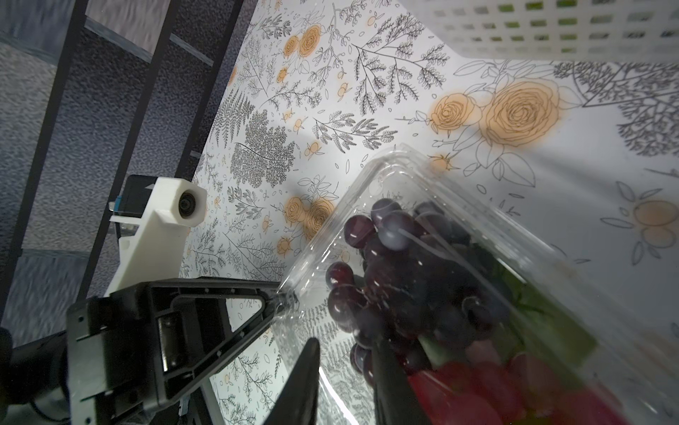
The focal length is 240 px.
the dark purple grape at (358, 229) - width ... 1.7cm
